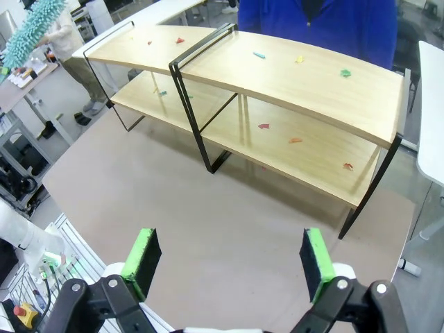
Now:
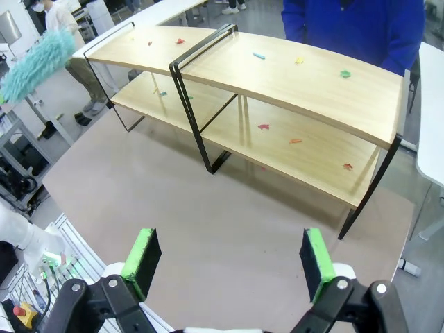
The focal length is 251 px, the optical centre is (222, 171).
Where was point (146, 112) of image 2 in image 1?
[145, 111]
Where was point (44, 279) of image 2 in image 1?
[44, 279]
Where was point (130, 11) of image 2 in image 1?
[129, 10]
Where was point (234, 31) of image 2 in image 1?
[234, 30]
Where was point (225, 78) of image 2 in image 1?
[225, 78]
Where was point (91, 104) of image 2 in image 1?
[90, 104]
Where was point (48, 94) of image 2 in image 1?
[48, 93]
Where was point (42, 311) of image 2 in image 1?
[42, 311]
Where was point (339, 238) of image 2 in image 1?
[339, 238]
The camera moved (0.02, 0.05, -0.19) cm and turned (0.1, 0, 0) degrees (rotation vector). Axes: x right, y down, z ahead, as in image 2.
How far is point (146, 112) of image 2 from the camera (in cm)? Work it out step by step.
In image 1: (145, 111)
Lens distortion: small
Corrected for the turn = (145, 111) rotated by (-0.1, 0, 0) degrees = (145, 111)
Shift in x = 145 - 146 = -1 px, too small to triangulate
Depth ≈ 69.8 cm
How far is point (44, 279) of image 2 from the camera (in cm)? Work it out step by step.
In image 1: (44, 279)
Lens distortion: too large to triangulate
Depth ≈ 66.9 cm
